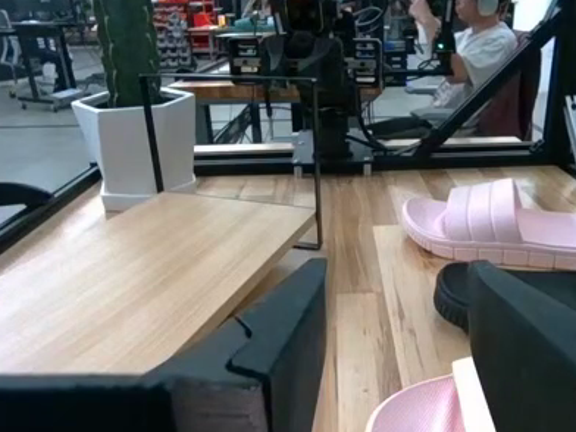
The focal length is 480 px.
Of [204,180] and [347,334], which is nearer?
[347,334]

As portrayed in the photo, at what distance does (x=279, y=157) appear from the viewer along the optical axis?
0.803 m

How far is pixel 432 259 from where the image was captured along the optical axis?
48.8 cm

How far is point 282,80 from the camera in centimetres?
52.7

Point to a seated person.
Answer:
(481,22)

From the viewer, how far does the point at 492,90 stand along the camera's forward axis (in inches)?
27.52

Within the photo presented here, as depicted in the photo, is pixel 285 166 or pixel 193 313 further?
pixel 285 166

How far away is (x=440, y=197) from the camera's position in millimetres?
639

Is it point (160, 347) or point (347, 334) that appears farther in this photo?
point (347, 334)

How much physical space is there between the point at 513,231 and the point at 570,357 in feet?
1.338

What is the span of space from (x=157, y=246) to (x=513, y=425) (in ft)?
1.383

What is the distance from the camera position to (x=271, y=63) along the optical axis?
579mm

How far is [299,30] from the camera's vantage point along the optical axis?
0.580 metres

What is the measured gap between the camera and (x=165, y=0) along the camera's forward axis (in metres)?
5.060

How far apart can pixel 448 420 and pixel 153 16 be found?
1.874 ft

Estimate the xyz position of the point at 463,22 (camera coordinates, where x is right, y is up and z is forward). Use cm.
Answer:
(68.0, 75.4, 174.8)

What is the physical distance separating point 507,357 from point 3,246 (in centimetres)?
61.5

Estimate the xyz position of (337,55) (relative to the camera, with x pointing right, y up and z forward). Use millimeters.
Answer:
(61, 199, 580)
